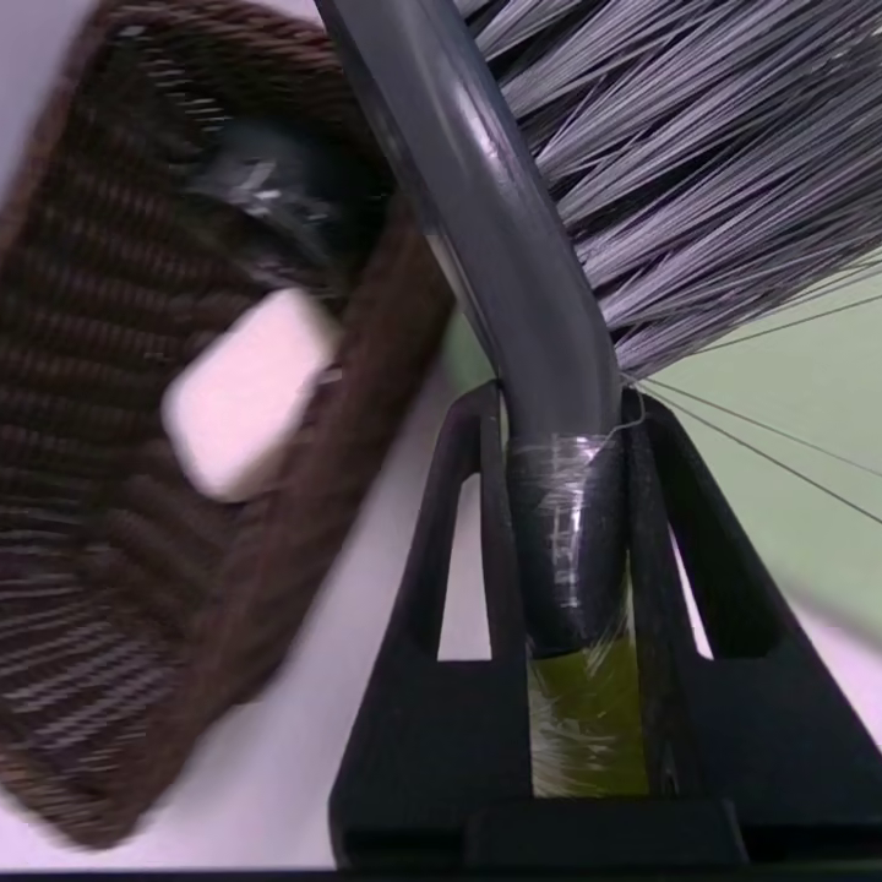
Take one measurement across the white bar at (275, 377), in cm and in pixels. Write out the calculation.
True size ≈ 9.1 cm
Edge pixels: (182, 466), (328, 328)
Apparent size = √((328 − 182)² + (466 − 328)²) = 201 px
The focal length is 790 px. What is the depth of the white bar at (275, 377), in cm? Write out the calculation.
Depth = focal length × true size ÷ apparent size = 790 × 9.1 ÷ 201 = 35.8 cm
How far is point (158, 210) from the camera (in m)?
0.37
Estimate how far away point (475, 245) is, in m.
0.10
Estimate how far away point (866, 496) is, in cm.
27.1
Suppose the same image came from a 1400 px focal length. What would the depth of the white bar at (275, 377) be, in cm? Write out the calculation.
Depth = focal length × true size ÷ apparent size = 1400 × 9.1 ÷ 201 = 63.4 cm
